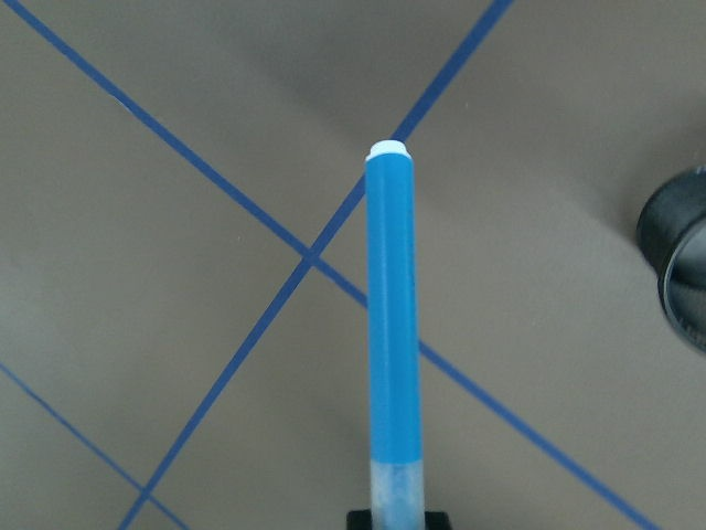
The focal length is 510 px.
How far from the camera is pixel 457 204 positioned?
356 mm

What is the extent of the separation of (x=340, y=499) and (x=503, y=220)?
0.324 m

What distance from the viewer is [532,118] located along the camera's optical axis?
320 mm

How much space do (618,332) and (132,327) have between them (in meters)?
0.448

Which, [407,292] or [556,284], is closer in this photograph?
[407,292]

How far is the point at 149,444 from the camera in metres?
0.597

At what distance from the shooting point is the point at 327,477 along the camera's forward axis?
1.626ft

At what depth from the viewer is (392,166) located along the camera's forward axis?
0.479 feet

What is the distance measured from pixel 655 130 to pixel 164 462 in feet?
1.867

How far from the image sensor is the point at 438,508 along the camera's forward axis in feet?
1.500

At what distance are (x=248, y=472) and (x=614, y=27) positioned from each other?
0.501 m

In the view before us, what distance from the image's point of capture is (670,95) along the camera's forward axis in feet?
0.942

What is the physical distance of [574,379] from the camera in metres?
0.369

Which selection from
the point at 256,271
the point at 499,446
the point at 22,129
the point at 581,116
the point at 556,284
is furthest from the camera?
the point at 22,129

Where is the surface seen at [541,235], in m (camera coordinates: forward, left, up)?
(0.343, -0.127, 0.019)

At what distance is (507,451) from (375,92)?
0.976 ft

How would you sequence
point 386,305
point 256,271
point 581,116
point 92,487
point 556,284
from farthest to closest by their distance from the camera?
point 92,487 > point 256,271 > point 556,284 > point 581,116 > point 386,305

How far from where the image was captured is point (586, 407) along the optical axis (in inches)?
14.71

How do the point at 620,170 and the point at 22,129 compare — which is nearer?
the point at 620,170

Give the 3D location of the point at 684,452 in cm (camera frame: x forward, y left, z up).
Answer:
(35.7, -23.4, -13.3)

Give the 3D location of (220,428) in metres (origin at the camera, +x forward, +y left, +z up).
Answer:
(0.524, 0.137, -0.171)

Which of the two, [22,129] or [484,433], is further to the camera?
[22,129]

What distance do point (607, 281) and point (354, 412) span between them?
237 mm
